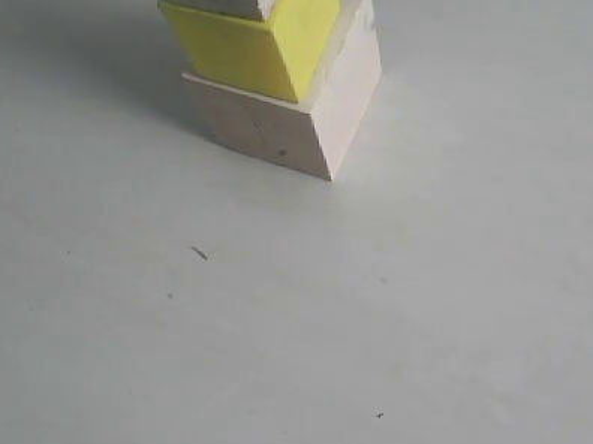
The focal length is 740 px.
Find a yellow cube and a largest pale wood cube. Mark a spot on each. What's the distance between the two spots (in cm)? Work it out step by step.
Yellow cube: pixel (268, 57), depth ≈ 35.0 cm
Largest pale wood cube: pixel (304, 136), depth ≈ 40.7 cm
Offset across the image ≈ 2.9 cm
Depth offset = 40.7 − 35.0 = 5.7 cm
Total distance = √(offset across the image² + depth offset²) = √(2.9² + 5.7²) = 6.4 cm
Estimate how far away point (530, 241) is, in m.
0.418
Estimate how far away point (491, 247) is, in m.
0.421
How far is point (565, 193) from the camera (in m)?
0.423
